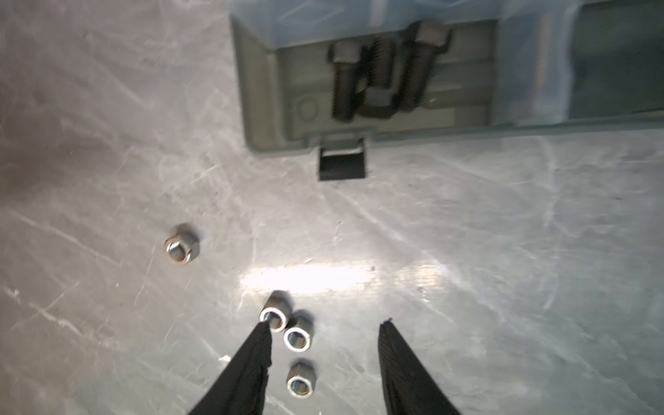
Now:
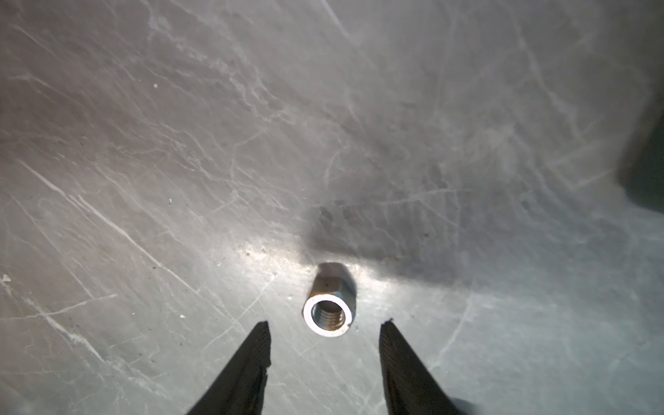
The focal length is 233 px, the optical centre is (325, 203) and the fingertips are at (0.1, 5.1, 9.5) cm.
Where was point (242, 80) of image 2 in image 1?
[109, 138]
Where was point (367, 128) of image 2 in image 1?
[169, 146]
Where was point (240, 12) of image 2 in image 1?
[99, 108]
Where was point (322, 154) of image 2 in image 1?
[155, 164]
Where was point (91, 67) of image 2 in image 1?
[39, 152]
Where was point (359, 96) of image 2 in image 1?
[161, 132]
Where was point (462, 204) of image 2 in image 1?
[225, 171]
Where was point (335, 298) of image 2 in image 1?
[175, 239]
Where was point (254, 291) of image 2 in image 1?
[148, 254]
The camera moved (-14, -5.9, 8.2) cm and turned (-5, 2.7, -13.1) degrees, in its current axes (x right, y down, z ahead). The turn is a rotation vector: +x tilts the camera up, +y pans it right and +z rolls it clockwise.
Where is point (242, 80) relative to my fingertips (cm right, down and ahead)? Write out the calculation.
Match in image 1: (109, 138)
Lens distortion: small
Corrected for the turn = (109, 138) rotated by (5, -2.7, 13.1) degrees = (103, 59)
Parallax in x = 103 − 242 = -139 px
Pixels from centre = 103 − 325 = -222 px
Depth = (focal length × move right − pixels from centre × move ahead) / parallax = (233 × (-14) − (-222) × 8.2) / (-139) = (-3262 − (-1820.4)) / (-139) = -1441.6 / (-139) = 10.4 cm
Right of the camera ≈ -3.7 cm
Down from the camera ≈ -5.1 cm
Offset = (right, down, depth) − fingertips = (-3.7, -5.1, 10.4) − (0.1, 5.1, 9.5) = (-3.8, -10.2, 0.9) cm
Would the fingertips close on that exact spot? no
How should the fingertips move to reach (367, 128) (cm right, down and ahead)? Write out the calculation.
Match in image 1: (169, 146)
Lens distortion: small
Corrected for the turn = (169, 146) rotated by (5, -2.7, 13.1) degrees = (168, 84)
Parallax in x = 168 − 367 = -199 px
Pixels from centre = 168 − 325 = -157 px
Depth = (focal length × move right − pixels from centre × move ahead) / parallax = (233 × (-14) − (-157) × 8.2) / (-199) = (-3262 − (-1287.4)) / (-199) = -1974.6 / (-199) = 9.9 cm
Right of the camera ≈ 1.8 cm
Down from the camera ≈ -3.0 cm
Offset = (right, down, depth) − fingertips = (1.8, -3.0, 9.9) − (0.1, 5.1, 9.5) = (1.7, -8.1, 0.4) cm
Would the fingertips close on that exact spot? no
